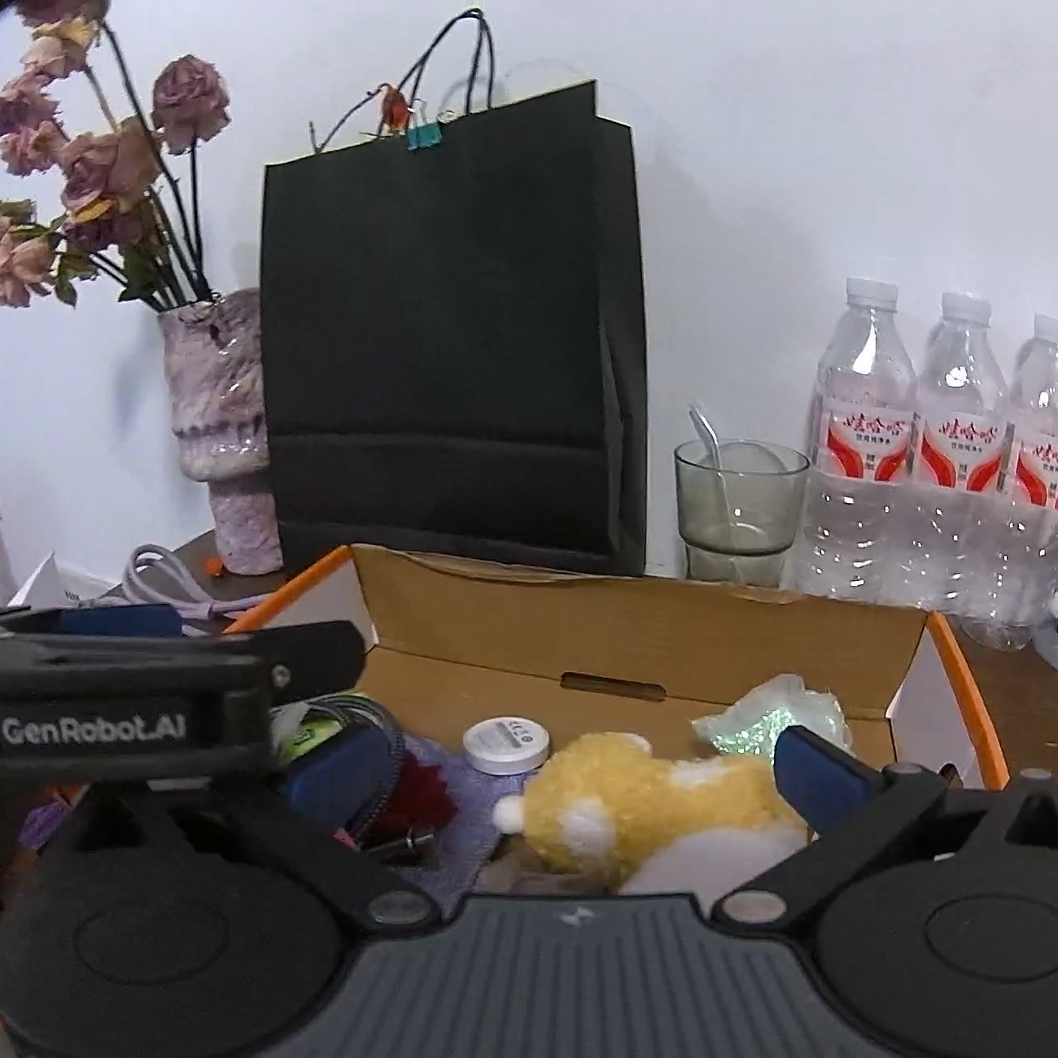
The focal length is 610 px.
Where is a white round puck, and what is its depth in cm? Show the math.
Position in the image: (502, 744)
Endpoints: (464, 745), (548, 745)
Span in pixels = 548 - 464 = 84 px
True span ≈ 4.0 cm
Distance from the camera = focal length · true span / span in pixels = 610 · 4.0 / 84 = 29.0 cm
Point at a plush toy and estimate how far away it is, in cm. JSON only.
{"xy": [606, 806], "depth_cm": 19.4}
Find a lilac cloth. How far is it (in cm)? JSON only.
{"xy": [470, 839], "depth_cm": 22.0}
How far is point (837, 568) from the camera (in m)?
0.37
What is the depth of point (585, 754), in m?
0.22
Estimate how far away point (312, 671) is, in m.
0.14
